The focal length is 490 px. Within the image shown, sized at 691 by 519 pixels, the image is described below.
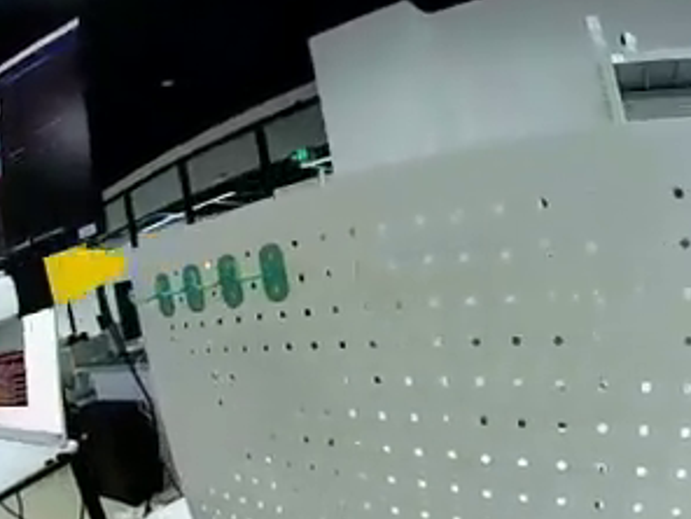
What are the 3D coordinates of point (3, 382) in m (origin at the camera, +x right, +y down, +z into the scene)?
(-0.673, 0.202, 0.785)

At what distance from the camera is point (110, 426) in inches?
92.80

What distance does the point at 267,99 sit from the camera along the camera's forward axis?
4.07 m

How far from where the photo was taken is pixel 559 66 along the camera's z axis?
2.49 m

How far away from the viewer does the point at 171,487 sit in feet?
8.22

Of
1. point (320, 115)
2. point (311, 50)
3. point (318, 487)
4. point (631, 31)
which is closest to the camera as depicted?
point (318, 487)

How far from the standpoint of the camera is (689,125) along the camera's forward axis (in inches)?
8.16

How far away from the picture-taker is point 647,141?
223 mm

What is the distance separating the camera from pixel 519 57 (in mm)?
2604

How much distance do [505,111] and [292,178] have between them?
2.05m

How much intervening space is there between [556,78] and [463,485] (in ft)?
9.02

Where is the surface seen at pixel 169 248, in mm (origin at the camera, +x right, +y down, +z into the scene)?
(-167, -15, 455)

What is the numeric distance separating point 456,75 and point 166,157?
3043 millimetres

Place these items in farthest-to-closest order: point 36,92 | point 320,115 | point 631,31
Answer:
1. point 320,115
2. point 631,31
3. point 36,92

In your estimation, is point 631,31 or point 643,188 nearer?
point 643,188

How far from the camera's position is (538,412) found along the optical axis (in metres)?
0.27

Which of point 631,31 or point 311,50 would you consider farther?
point 311,50

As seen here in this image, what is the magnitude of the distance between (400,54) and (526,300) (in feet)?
9.56

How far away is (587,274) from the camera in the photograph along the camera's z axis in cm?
24.8

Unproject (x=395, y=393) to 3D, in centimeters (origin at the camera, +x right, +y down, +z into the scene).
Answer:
(3.5, 9.0, 32.6)

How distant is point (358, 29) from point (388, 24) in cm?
20.3

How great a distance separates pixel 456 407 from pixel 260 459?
0.21 m

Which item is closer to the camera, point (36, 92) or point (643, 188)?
point (643, 188)
